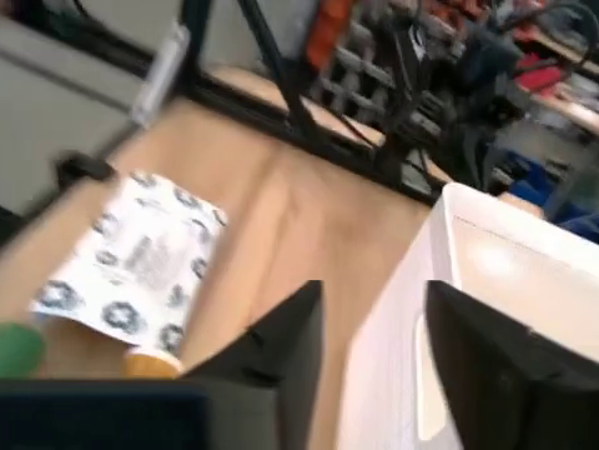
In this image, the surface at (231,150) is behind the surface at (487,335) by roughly 21 inches.
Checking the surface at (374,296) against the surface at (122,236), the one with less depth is the surface at (122,236).
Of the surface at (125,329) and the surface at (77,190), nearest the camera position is the surface at (125,329).
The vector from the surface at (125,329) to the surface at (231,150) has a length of 13 inches.
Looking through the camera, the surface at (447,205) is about 11 inches away.
